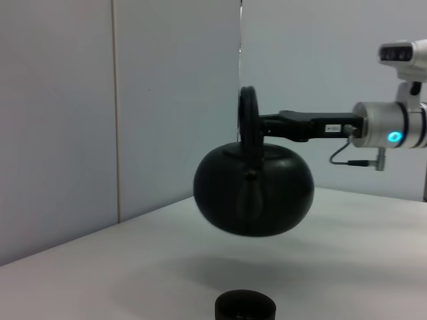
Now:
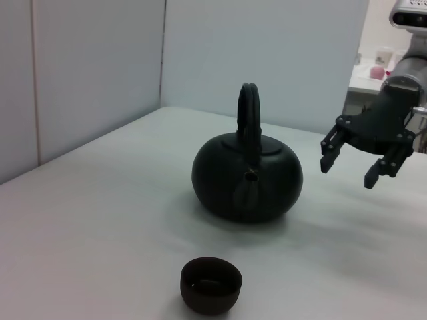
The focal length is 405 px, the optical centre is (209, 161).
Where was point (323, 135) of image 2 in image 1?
[406, 200]
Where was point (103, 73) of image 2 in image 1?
[179, 145]
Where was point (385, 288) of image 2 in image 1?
out of view
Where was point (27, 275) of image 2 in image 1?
[84, 301]
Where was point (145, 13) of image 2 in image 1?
[219, 96]
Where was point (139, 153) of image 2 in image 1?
hidden
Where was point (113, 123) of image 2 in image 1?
[189, 192]
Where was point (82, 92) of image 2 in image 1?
[159, 161]
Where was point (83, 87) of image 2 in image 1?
[160, 156]
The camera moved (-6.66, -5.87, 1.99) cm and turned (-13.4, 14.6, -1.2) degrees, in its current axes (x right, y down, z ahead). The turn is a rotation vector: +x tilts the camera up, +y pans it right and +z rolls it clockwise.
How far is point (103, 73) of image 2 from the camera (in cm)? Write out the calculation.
In image 1: (179, 145)
Lens distortion: small
With the camera's turn undone = (179, 145) rotated by (13.4, -14.6, 1.2) degrees = (68, 41)
Shift in x = 68 - 103 = -35 px
Pixels from centre = 68 - 209 = -141 px
Depth = (focal length * move right - pixels from centre * move ahead) / shift = (405 * (-6.66) - (-141) * 1.99) / (-35) = (-2697.3 - (-280.59)) / (-35) = -2416.71 / (-35) = 69.0 cm
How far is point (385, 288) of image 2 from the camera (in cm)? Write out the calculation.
In image 1: out of view, so can't triangulate
Depth ≈ 39.3 cm
